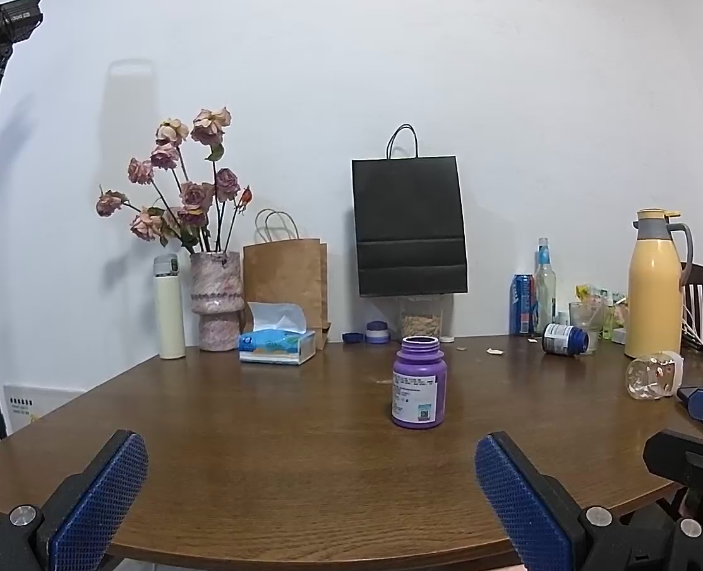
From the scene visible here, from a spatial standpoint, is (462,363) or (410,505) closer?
(410,505)

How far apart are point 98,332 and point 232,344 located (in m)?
0.463

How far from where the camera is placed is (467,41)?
0.978 meters

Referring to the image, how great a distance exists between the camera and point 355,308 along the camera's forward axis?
1001 mm

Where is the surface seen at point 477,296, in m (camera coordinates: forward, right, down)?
(1.019, 0.343, 0.026)

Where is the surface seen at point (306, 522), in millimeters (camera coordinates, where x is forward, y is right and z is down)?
(246, -30, 173)

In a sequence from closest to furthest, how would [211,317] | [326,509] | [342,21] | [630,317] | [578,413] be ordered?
[326,509]
[578,413]
[630,317]
[211,317]
[342,21]

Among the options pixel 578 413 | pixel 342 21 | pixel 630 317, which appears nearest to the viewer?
pixel 578 413

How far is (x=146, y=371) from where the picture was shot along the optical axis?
67.2cm

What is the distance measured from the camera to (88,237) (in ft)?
3.104

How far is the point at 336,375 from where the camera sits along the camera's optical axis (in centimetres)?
66.6

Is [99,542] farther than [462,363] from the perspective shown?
No

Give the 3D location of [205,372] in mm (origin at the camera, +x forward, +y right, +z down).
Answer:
(683, -273, 162)

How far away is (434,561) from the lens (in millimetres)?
206

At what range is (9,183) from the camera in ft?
2.998

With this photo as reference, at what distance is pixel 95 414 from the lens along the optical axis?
1.429ft

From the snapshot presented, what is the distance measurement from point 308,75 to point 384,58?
0.220 m

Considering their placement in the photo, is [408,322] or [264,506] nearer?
[264,506]

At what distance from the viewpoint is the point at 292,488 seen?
295 millimetres

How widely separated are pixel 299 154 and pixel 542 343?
0.743m

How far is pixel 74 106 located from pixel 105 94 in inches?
5.02

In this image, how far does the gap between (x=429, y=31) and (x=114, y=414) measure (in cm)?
121.9

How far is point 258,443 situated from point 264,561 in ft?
0.627
